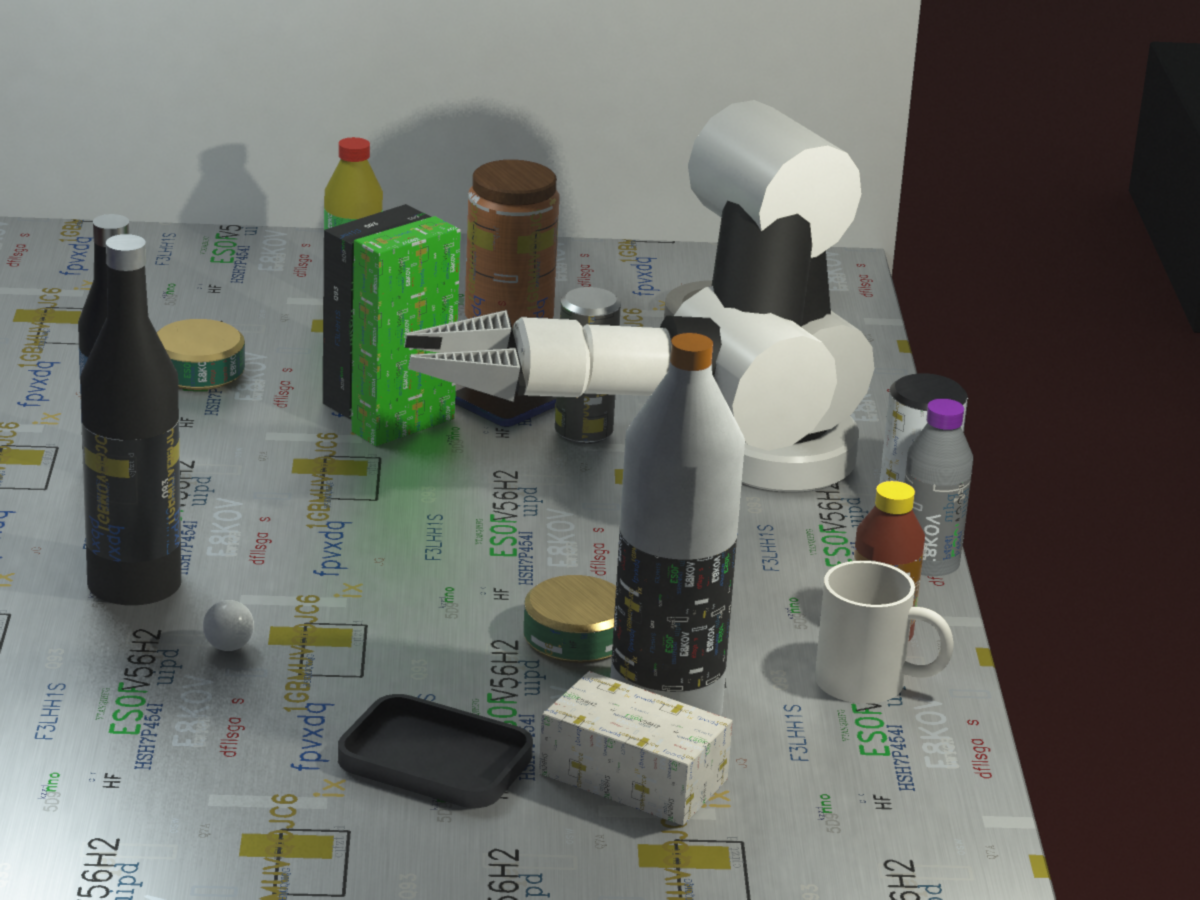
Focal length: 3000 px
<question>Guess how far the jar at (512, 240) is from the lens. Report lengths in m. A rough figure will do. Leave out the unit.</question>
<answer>2.8</answer>
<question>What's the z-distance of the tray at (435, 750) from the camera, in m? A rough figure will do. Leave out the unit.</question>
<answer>2.2</answer>
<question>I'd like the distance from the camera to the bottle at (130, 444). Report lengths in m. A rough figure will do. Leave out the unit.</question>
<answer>2.3</answer>
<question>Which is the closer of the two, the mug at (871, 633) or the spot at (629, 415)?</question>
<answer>mug at (871, 633)</answer>
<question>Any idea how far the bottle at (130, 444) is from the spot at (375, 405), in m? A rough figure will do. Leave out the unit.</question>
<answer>0.4</answer>
